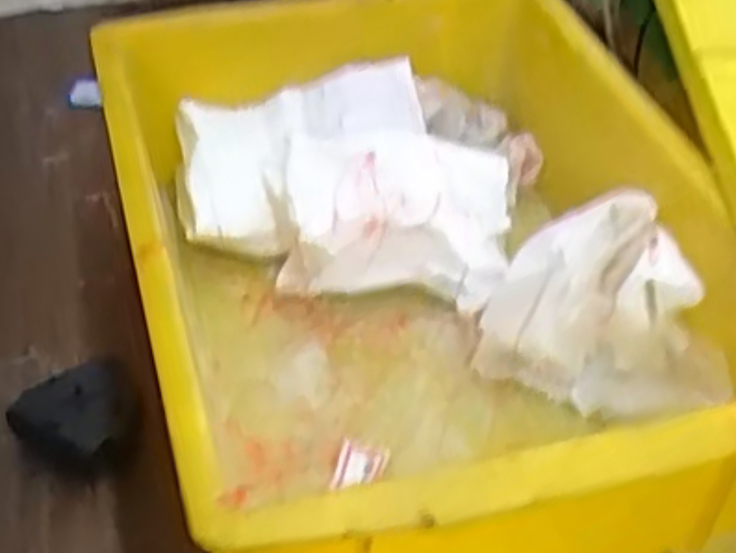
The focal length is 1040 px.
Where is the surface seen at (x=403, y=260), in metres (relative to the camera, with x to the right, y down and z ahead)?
(0.012, -0.005, 0.363)

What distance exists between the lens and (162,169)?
43.1 cm

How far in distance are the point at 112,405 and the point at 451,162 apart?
0.16 meters

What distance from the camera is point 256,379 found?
13.78 inches

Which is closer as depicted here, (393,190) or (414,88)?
(393,190)

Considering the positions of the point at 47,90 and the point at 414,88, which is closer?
the point at 414,88

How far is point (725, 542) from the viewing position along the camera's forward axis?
303 mm

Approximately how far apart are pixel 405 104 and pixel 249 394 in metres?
0.14

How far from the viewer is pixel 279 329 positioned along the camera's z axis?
1.216ft

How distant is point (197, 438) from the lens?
24.8cm

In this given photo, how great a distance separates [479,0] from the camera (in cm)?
42.9

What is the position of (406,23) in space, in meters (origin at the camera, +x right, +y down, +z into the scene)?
(0.015, -0.102, 0.426)

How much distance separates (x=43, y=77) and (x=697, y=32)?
0.31 m

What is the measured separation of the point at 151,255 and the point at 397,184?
0.373ft

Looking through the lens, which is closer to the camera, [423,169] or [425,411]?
[425,411]

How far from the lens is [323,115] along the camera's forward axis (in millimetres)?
407

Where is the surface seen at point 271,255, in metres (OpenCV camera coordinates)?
(-0.037, -0.008, 0.395)

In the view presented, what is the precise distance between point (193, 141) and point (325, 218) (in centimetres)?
7.4

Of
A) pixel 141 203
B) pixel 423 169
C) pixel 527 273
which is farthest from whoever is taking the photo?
pixel 423 169

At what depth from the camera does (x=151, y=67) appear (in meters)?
0.40

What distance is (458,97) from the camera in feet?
1.42

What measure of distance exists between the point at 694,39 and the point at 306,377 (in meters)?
0.18

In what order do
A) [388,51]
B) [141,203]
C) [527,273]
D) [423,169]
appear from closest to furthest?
[141,203] → [527,273] → [423,169] → [388,51]
